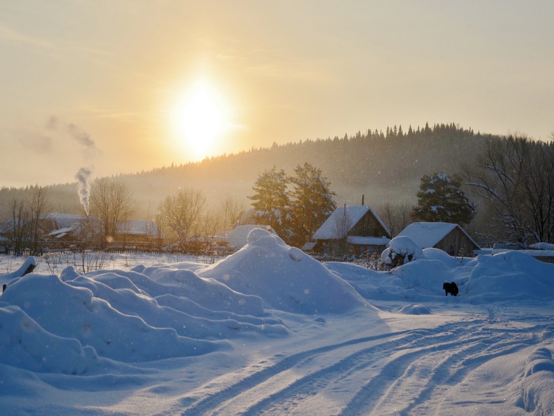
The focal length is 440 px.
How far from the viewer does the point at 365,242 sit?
152ft

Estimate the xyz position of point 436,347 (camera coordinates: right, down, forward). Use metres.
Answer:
(2.81, 2.46, 7.84)

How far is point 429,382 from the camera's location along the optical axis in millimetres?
5780

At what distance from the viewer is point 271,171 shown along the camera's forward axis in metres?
52.0

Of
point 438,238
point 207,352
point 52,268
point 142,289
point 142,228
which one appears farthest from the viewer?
point 142,228

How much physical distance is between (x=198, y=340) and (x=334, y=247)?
38.2 metres

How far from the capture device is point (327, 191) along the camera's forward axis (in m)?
52.4

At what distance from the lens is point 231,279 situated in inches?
442

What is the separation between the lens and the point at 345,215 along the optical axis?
4554cm

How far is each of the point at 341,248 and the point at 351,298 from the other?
30224 mm

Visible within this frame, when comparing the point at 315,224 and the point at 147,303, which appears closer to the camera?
the point at 147,303

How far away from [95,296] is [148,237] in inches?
1735

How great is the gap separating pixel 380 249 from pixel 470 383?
41883 mm

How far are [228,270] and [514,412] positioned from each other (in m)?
7.78

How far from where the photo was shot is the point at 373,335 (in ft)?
28.2

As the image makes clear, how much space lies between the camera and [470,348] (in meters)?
7.93

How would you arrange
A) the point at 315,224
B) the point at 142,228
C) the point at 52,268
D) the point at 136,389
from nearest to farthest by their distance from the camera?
the point at 136,389 < the point at 52,268 < the point at 315,224 < the point at 142,228

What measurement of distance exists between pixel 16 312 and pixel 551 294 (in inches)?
703

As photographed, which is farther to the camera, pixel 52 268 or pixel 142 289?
pixel 52 268

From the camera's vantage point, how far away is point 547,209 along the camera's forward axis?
1414 inches

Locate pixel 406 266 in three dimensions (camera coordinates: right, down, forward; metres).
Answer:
(5.69, 2.58, 19.60)

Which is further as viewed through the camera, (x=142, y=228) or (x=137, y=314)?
(x=142, y=228)

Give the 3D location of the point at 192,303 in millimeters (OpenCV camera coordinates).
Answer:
(-1643, 1851, 8578)
